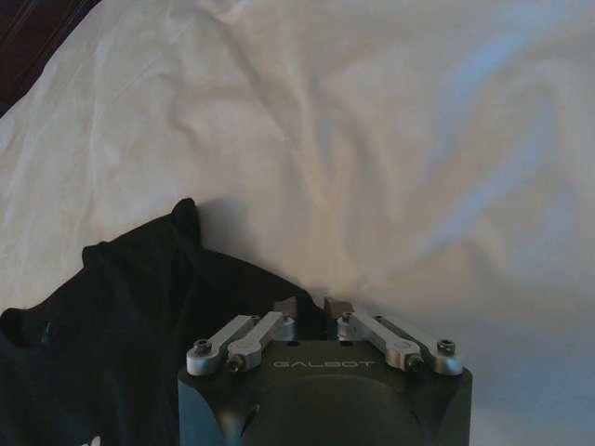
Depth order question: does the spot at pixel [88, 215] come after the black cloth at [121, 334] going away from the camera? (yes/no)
yes

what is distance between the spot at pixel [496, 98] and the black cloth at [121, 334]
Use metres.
0.342 m

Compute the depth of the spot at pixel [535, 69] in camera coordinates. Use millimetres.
200 mm

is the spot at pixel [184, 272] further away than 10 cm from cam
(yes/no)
yes

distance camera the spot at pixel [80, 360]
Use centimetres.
34.6 cm

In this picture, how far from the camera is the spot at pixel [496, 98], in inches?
8.1 in

